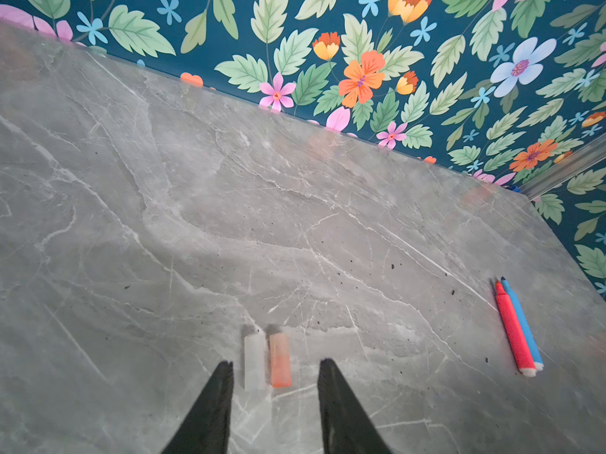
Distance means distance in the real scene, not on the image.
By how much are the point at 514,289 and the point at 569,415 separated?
15.5 cm

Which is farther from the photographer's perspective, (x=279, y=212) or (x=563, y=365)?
(x=563, y=365)

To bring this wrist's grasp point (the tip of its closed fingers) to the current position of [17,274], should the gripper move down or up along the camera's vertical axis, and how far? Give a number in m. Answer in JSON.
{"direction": "up", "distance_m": 0.022}

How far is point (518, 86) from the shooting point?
0.49 meters

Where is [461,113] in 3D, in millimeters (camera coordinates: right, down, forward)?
(296, -201, 516)

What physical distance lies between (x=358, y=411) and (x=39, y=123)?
1.075ft

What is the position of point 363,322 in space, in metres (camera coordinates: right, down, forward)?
(0.060, 0.092, 0.266)

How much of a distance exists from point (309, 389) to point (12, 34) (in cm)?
46.2

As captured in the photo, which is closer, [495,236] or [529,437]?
[529,437]

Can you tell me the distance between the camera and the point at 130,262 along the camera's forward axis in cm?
19.2

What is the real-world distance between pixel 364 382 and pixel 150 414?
0.568 feet

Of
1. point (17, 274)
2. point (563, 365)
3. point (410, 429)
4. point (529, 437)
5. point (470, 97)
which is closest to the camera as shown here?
point (17, 274)

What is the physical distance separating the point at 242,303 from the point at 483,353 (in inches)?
11.84

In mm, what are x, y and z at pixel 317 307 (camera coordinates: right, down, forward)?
(12, 74, 251)

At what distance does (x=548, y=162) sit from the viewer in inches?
26.48

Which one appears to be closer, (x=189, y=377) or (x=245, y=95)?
(x=189, y=377)

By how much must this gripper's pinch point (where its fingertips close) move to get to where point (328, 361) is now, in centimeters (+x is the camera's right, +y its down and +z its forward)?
(1.9, -0.6, 0.0)

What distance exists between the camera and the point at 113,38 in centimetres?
31.2

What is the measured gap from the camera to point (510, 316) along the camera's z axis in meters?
0.37

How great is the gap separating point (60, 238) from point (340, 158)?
352mm

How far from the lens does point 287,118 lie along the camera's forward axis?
40.2cm

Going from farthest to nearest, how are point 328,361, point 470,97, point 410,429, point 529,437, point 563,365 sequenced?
1. point 470,97
2. point 563,365
3. point 529,437
4. point 410,429
5. point 328,361

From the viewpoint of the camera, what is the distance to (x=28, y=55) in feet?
0.81

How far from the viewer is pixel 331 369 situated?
0.285ft

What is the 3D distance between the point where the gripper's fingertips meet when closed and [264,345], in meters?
0.12

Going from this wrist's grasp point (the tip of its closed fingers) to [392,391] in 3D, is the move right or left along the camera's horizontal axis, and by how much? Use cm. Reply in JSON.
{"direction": "right", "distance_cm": 9.1}

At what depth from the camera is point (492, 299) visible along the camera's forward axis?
395 millimetres
